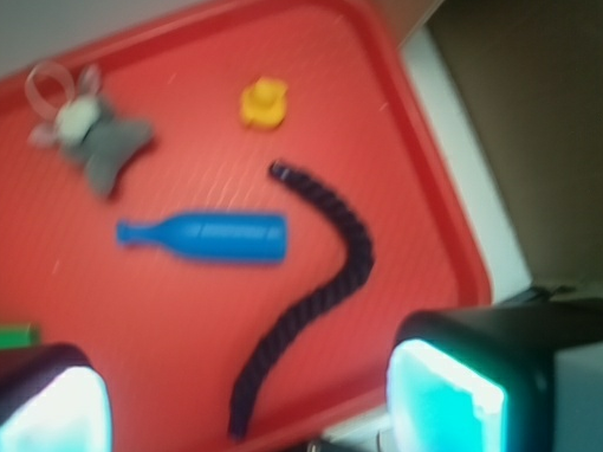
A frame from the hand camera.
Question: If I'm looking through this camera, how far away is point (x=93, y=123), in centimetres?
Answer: Roughly 23.2 cm

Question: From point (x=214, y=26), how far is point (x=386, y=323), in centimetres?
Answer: Roughly 24.5 cm

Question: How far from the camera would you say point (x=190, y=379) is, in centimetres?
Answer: Roughly 25.5 cm

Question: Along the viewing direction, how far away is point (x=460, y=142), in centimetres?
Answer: Roughly 30.7 cm

